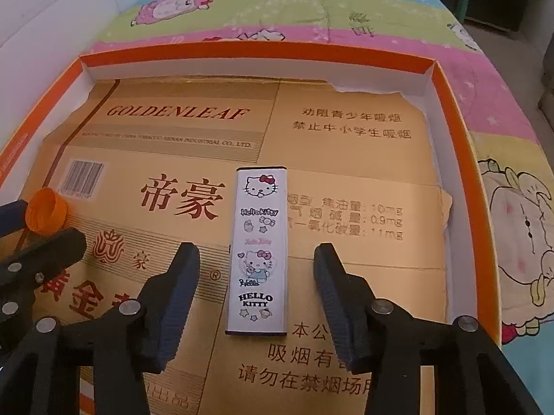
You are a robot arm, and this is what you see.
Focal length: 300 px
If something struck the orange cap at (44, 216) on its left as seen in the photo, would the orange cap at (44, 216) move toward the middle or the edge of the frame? the middle
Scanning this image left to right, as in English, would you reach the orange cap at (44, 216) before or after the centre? before
